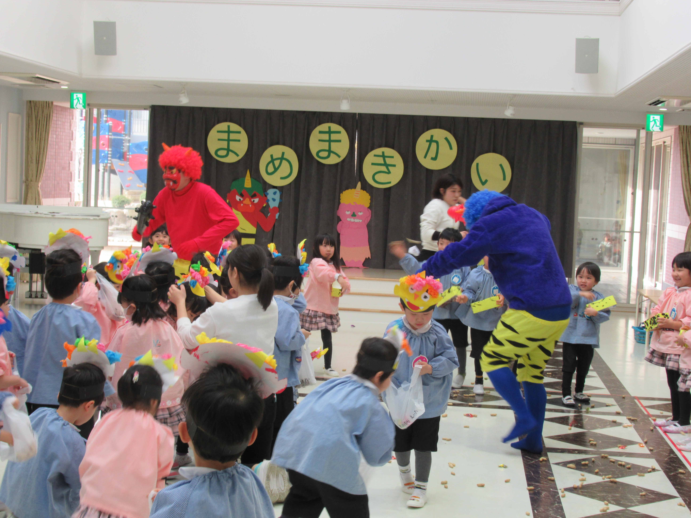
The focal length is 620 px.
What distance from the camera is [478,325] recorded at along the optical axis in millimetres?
4363

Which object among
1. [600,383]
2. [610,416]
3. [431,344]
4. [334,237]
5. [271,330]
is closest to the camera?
[271,330]

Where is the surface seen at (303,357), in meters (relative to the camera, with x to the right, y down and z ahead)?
(-0.21, 0.50, 3.12)

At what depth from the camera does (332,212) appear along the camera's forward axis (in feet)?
27.8

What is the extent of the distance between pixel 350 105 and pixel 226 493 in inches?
291

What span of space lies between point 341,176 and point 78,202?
15.6 feet

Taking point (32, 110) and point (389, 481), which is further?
point (32, 110)

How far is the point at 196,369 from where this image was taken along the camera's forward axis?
1.77 metres

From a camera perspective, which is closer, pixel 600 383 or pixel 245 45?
pixel 600 383

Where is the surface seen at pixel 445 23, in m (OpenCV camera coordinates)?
(1.12, -2.64, 6.91)

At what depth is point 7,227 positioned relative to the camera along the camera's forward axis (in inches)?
263

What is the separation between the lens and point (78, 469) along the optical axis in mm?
2055

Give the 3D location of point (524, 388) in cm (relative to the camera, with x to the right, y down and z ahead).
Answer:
(99, 72, 339)

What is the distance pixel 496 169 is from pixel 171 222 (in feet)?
17.8

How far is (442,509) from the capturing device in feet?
9.15

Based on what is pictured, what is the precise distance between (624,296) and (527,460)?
566cm

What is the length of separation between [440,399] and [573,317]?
1.82m

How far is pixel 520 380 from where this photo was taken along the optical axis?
3352 mm

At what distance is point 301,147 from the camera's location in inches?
333

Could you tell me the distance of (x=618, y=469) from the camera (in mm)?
3250

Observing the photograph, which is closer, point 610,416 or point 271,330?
point 271,330

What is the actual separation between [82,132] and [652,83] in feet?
28.2

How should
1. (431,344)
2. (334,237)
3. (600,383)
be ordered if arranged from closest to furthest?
(431,344)
(600,383)
(334,237)
